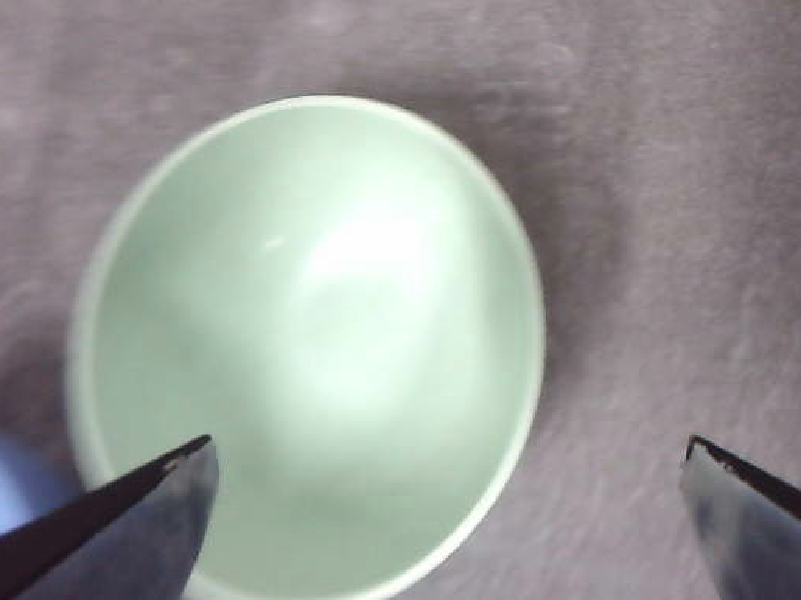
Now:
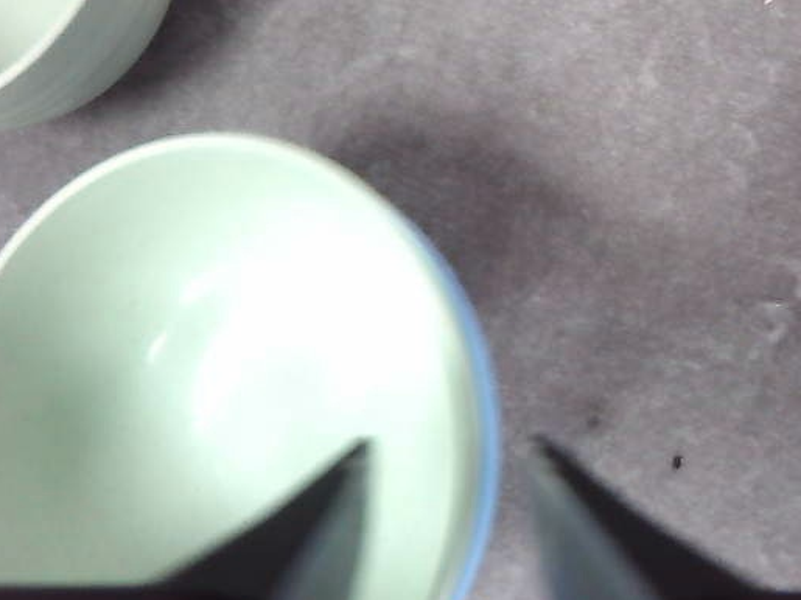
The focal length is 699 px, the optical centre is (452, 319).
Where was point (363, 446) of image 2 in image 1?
on the gripper
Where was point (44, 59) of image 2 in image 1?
out of view
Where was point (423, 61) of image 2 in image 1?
[42, 287]
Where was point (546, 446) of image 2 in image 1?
on the gripper
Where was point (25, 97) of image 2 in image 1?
out of view
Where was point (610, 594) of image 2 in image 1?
on the gripper
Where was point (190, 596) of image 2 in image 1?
on the gripper
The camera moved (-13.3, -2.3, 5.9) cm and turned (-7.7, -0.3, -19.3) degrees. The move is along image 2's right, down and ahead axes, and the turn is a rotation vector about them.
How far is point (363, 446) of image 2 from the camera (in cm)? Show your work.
In image 1: it moves with the camera, so can't triangulate
Depth by eye ≈ 12.6 cm
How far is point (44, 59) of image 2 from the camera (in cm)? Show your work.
In image 1: out of view, so can't triangulate
Depth by eye ≈ 18.8 cm
